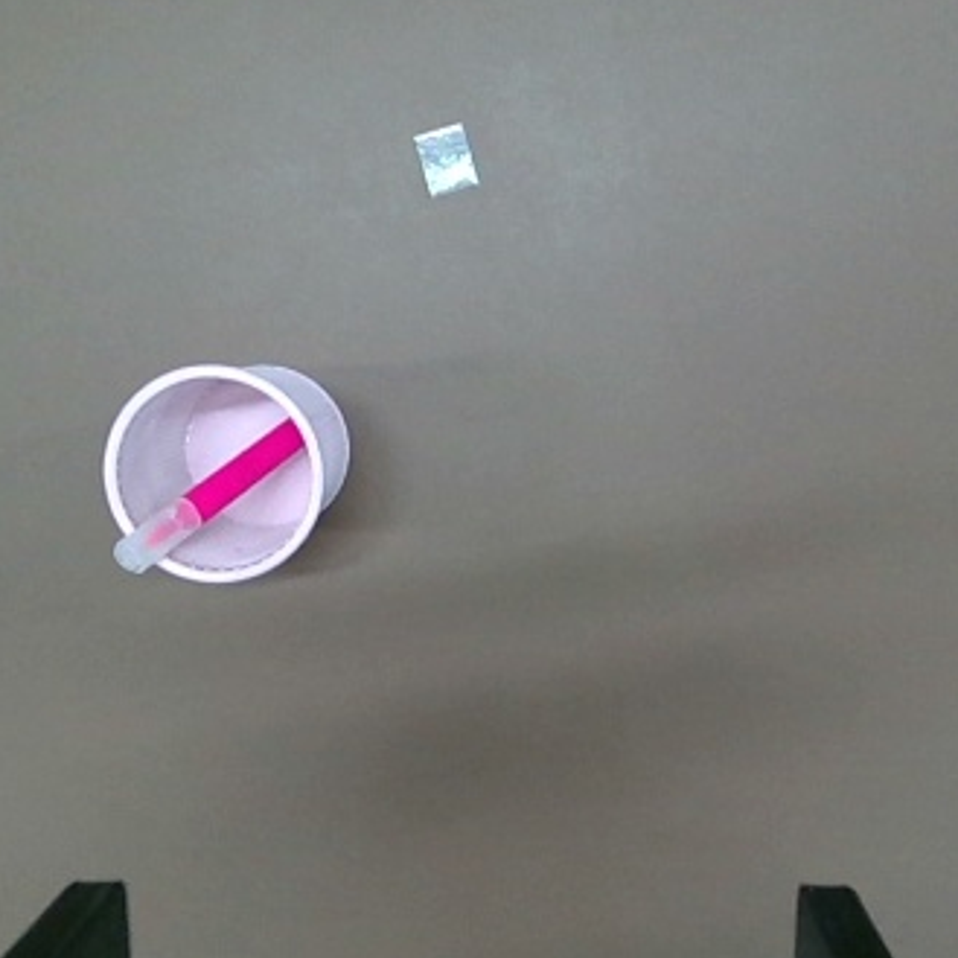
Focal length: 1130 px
Operator: How far forward of the tool tip is the pink marker at (158, 537), along the tool axis?
Robot: 11.8 inches.
Operator: Estimate how far the cup at (170, 414) sits to the left or right of the gripper tips.
Robot: Left: 6.1 inches.
Operator: gripper has to go left to reach the pink marker at (158, 537)? Return a boolean.
Robot: True
Operator: What forward advance puts the fingertips level with the cup at (170, 414)?
Robot: 13.6 inches.
Operator: From the hand camera, give the cup at (170, 414)'s vertical offset from the gripper centerline.
Robot: Up: 2.5 inches.
Operator: Work out whether, in its camera frame, the gripper shifts up or down to point straight at the pink marker at (158, 537).
Robot: Up.
